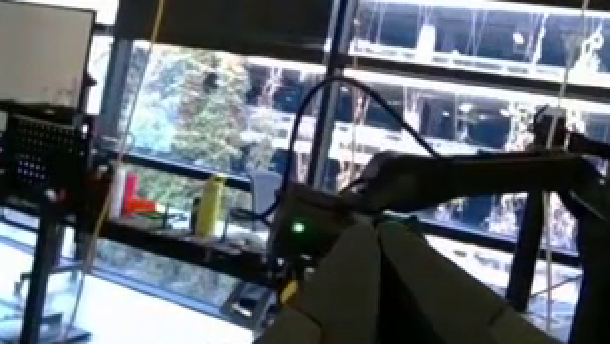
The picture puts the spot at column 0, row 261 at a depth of 3.84 metres.
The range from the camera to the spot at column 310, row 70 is 3.59 metres.
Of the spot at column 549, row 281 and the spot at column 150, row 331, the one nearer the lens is the spot at column 549, row 281.
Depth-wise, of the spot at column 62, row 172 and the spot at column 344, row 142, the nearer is the spot at column 62, row 172.
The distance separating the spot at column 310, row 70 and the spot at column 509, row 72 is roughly 1.07 metres.
